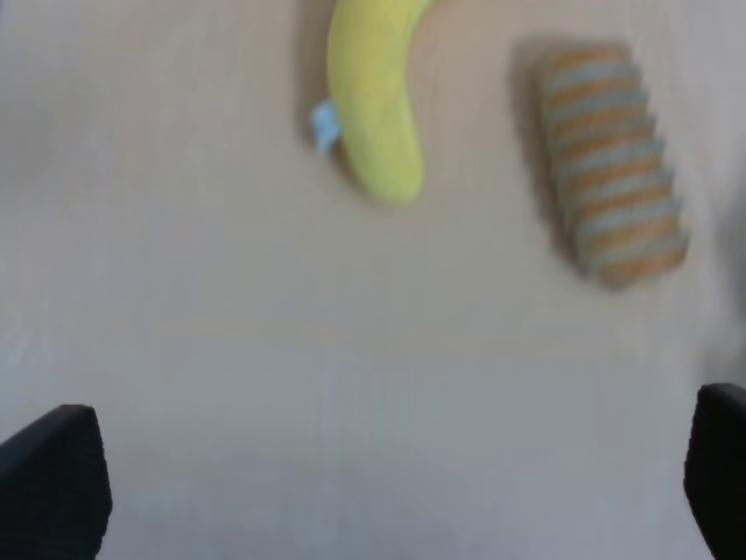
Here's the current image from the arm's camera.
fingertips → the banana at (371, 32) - 30 cm.
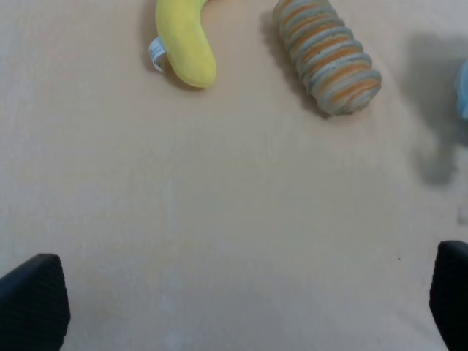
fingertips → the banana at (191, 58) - 33 cm.
